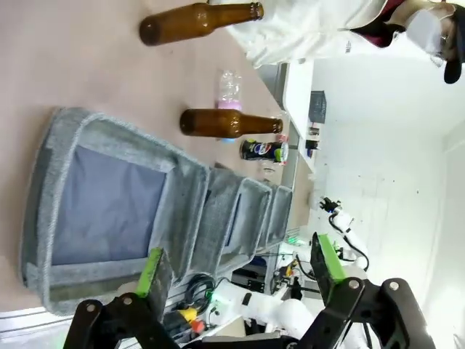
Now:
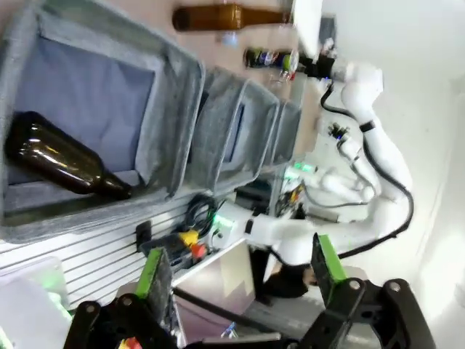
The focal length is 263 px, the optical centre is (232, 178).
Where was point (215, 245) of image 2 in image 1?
[212, 322]
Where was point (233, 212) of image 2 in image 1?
[230, 290]
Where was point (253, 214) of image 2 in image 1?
[250, 290]
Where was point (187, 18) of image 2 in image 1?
[192, 123]
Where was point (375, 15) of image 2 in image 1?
[361, 87]
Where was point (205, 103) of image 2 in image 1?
[208, 199]
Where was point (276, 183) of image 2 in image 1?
[271, 260]
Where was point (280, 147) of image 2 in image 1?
[273, 229]
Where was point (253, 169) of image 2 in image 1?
[248, 251]
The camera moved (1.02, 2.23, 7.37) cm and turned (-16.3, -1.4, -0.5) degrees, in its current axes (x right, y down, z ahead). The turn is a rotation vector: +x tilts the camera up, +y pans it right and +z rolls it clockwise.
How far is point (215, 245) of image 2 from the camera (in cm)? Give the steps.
Match in image 1: (212, 322)
Lens distortion: too large to triangulate
Estimated depth ≈ 102.9 cm
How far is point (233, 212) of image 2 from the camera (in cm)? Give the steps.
Match in image 1: (230, 290)
Lens distortion: too large to triangulate
Estimated depth ≈ 100.5 cm
